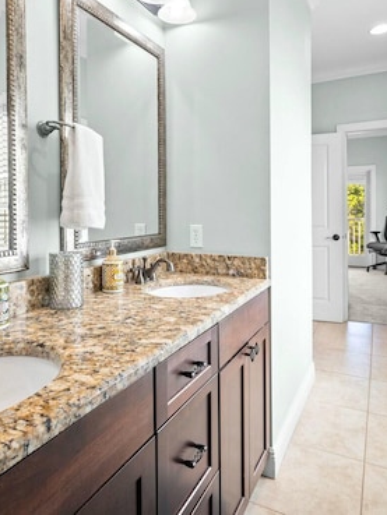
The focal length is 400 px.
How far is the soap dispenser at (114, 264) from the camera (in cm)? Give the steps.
Edge pixels: (113, 241), (113, 293)
True span ≈ 21.1 cm
Span in pixels = 293 − 241 = 52 px
Distance = focal length × true span ÷ span in pixels = 400 × 21.1 ÷ 52 = 162.3 cm
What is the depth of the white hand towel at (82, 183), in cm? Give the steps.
Edge pixels: (83, 125), (82, 230)
True span ≈ 36.9 cm
Span in pixels = √((83 − 82)² + (230 − 125)²) = 105 px
Distance = focal length × true span ÷ span in pixels = 400 × 36.9 ÷ 105 = 140.6 cm
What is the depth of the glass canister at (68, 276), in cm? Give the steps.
Edge pixels: (65, 251), (66, 309)
True span ≈ 19.5 cm
Span in pixels = √((66 − 65)² + (309 − 251)²) = 58 px
Distance = focal length × true span ÷ span in pixels = 400 × 19.5 ÷ 58 = 134.5 cm
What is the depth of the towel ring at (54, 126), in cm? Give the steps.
Edge pixels: (39, 136), (74, 123)
True span ≈ 13.0 cm
Span in pixels = √((74 − 39)² + (136 − 123)²) = 37 px
Distance = focal length × true span ÷ span in pixels = 400 × 13.0 ÷ 37 = 140.5 cm
